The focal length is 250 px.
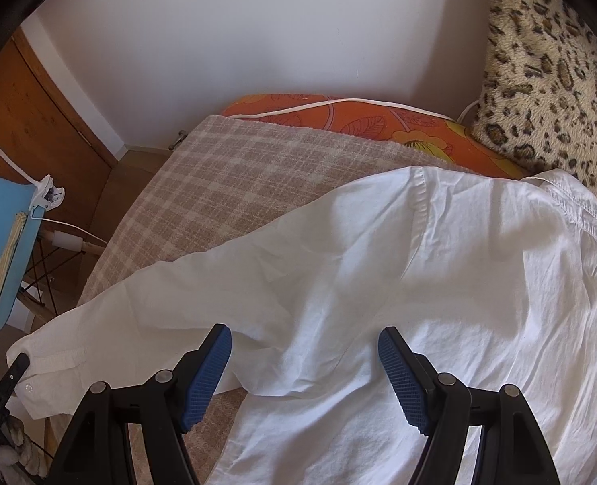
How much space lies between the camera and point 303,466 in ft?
0.306

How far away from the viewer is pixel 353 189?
0.600ft

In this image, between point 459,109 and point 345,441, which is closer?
point 345,441

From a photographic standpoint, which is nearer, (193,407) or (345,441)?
(193,407)

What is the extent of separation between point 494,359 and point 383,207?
12.6cm

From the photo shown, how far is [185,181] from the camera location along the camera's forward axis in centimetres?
25.3

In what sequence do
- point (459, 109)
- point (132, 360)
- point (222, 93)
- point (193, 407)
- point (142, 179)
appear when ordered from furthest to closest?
point (142, 179)
point (222, 93)
point (459, 109)
point (132, 360)
point (193, 407)

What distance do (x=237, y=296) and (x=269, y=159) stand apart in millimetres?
139

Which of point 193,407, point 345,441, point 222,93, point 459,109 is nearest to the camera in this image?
point 193,407

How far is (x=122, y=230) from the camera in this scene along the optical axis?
0.248 m

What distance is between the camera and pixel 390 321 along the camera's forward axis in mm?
126

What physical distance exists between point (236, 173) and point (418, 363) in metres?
0.220

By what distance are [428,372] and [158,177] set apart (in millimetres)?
335

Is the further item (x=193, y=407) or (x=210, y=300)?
(x=210, y=300)

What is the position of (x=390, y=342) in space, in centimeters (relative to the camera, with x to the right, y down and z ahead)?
(4.1, 4.4, 9.8)

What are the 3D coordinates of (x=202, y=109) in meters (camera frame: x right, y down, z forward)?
(-0.256, -0.361, 0.566)

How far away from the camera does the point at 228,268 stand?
6.64 inches

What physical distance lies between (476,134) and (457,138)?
23 mm

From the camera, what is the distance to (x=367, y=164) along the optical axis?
202mm

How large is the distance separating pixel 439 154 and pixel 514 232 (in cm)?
10.3

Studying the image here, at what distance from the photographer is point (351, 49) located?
0.282 metres

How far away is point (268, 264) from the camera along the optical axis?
167 millimetres

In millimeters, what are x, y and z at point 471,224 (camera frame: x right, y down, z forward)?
(127, -16, 151)
